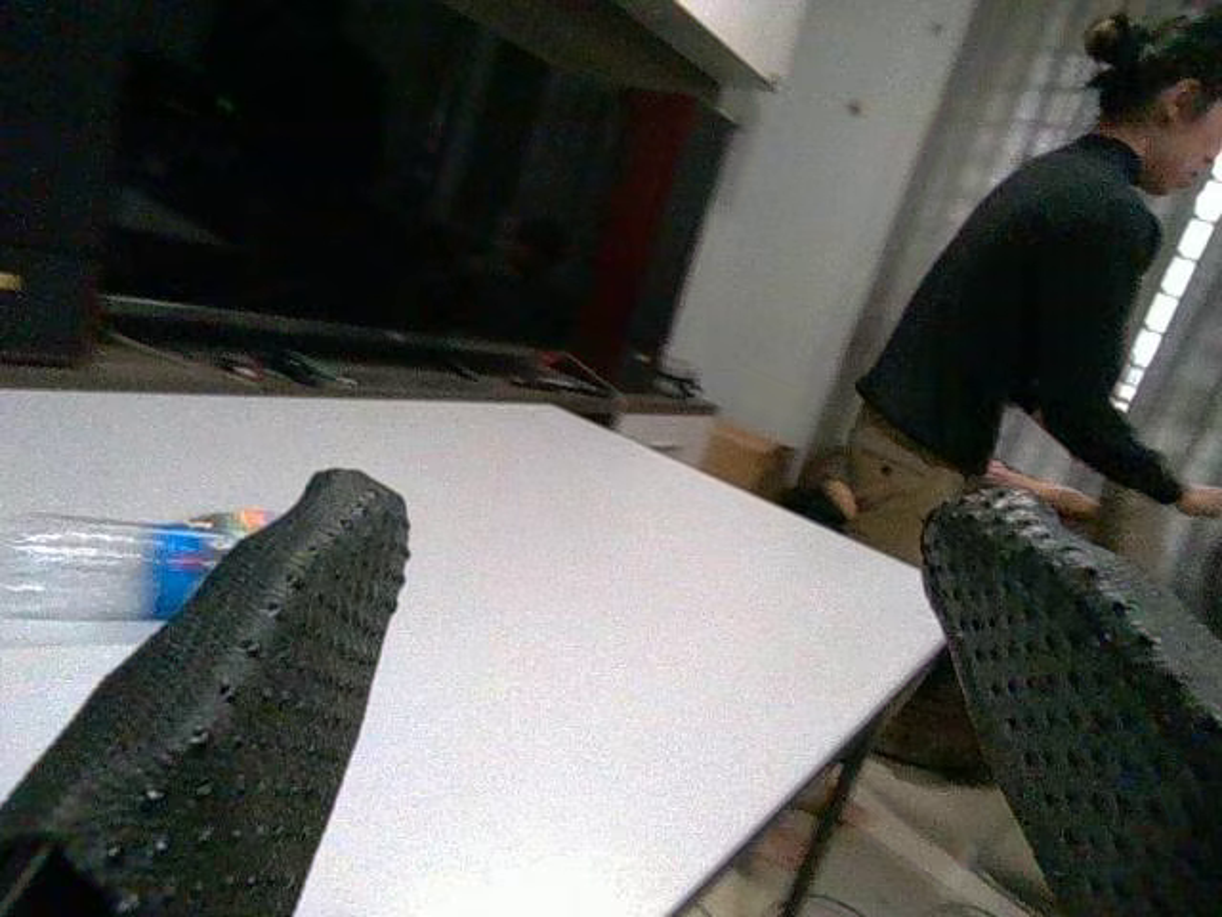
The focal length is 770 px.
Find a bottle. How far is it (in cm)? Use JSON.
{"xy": [117, 570], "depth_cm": 39.2}
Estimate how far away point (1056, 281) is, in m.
1.056
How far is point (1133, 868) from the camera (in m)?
0.066
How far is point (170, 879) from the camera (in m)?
0.052
